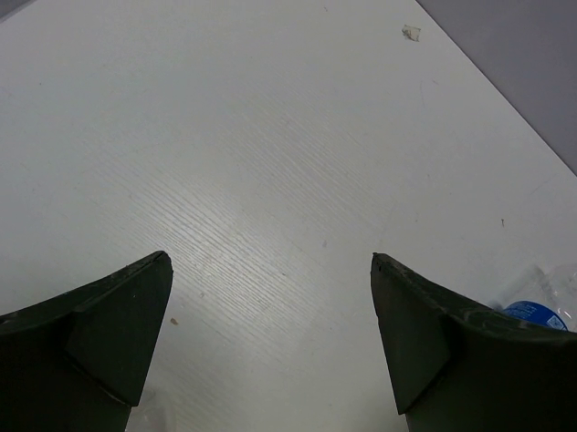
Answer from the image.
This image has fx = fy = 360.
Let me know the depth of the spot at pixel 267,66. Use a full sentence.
The distance between the camera and the spot at pixel 267,66 comes out to 362 mm.

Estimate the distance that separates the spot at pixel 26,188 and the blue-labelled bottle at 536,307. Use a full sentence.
distance from the spot at pixel 26,188 to the blue-labelled bottle at 536,307 is roughly 481 mm

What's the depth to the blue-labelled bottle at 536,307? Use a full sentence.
The distance between the lens and the blue-labelled bottle at 536,307 is 374 mm.

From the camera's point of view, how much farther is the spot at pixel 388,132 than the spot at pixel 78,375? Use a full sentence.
Depth-wise, the spot at pixel 388,132 exceeds the spot at pixel 78,375 by 325 mm.

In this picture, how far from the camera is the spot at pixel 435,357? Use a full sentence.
The spot at pixel 435,357 appears at a camera distance of 85 mm.

